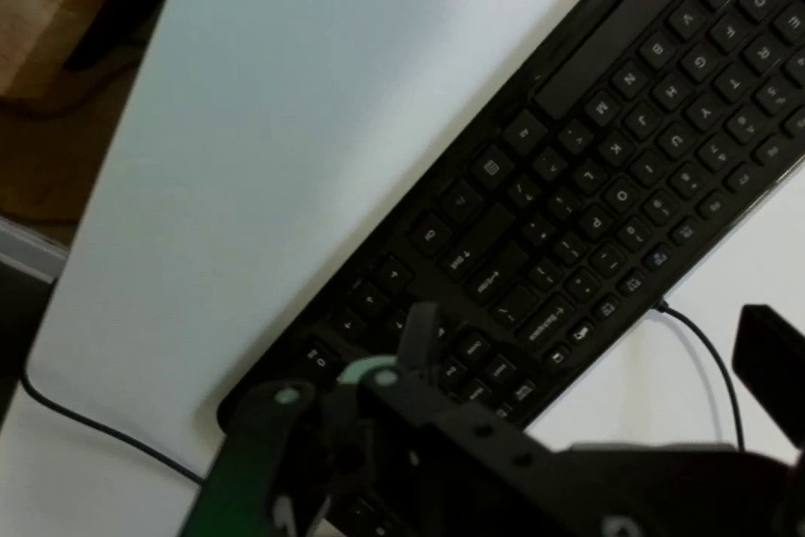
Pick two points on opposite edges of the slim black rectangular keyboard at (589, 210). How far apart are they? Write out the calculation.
Real span ~ 13.6 cm
Edge pixels: (487, 104), (666, 290)
Apparent span = sqrt((666 - 487)**2 + (290 - 104)**2) = 258 px
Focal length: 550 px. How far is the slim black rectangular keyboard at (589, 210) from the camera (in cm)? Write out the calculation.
Depth = focal length * real span / apparent span = 550 * 13.6 / 258 = 29.0 cm
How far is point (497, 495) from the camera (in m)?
0.08
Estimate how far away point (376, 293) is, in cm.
29.7
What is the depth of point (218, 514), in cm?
7.9
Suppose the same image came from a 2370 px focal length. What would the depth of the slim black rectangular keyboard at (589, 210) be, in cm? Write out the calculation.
Depth = focal length * real span / apparent span = 2370 * 13.6 / 258 = 124.9 cm
